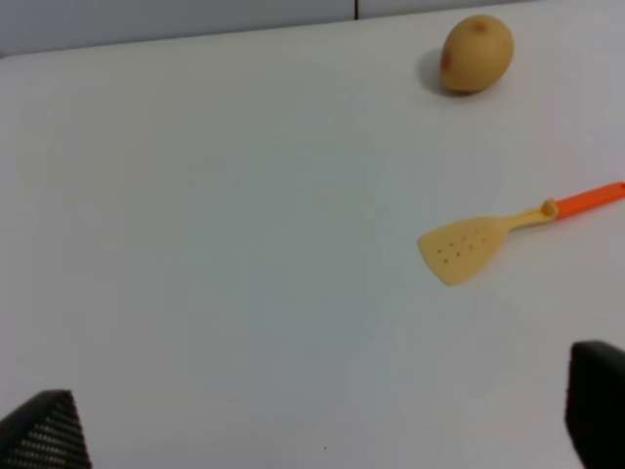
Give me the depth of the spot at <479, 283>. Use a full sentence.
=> The distance from the camera to the spot at <479, 283> is 45.1 centimetres.
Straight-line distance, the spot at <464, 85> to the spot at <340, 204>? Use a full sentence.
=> Measured point to point, the spot at <464, 85> and the spot at <340, 204> are 17.6 centimetres apart.
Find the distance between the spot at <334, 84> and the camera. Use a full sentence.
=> Seen from the camera, the spot at <334, 84> lies at a depth of 62.1 centimetres.
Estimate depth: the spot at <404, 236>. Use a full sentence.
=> The picture puts the spot at <404, 236> at a depth of 48.4 centimetres.
